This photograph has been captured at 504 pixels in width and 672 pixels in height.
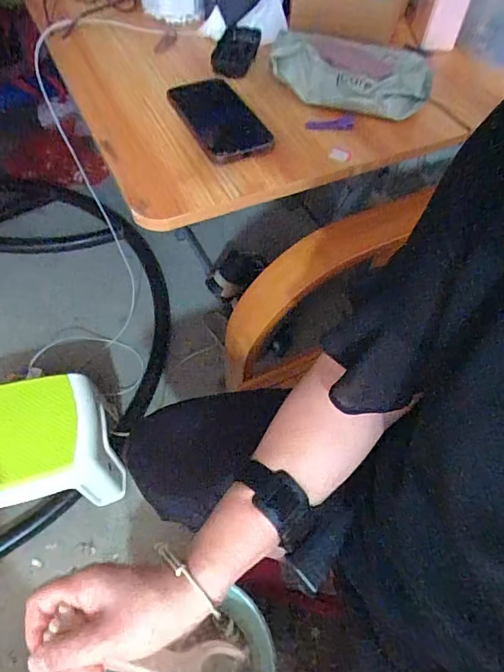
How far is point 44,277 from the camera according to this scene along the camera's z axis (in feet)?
4.390

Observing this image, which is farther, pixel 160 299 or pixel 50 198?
pixel 50 198

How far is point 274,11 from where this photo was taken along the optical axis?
691 millimetres

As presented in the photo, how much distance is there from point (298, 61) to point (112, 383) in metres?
0.815

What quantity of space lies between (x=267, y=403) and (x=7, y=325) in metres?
0.998

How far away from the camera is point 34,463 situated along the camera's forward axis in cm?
79.7

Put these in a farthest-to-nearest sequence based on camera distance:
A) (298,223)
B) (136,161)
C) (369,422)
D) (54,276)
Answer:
(54,276)
(298,223)
(136,161)
(369,422)

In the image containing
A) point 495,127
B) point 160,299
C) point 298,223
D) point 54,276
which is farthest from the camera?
point 54,276

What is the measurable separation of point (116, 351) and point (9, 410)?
1.130 feet

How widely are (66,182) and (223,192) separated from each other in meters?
1.227

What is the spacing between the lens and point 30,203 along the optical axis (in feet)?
4.609

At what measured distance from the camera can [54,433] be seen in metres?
0.836

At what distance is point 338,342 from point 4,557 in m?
0.833

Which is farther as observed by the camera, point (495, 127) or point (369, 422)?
point (369, 422)

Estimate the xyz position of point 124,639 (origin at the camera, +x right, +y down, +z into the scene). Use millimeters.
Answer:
(-83, 197, 298)

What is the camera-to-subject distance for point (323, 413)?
1.238 ft

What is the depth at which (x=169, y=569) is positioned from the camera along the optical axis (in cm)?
33.4

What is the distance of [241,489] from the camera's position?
1.207ft

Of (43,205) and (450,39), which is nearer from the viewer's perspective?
(450,39)

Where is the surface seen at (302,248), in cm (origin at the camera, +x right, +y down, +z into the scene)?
(6.7, -11.6, 60.9)

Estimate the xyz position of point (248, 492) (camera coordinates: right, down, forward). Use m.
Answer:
(-0.003, 0.124, 0.363)

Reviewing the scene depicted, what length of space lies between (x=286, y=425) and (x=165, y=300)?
2.804 feet

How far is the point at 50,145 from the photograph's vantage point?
1.429 m
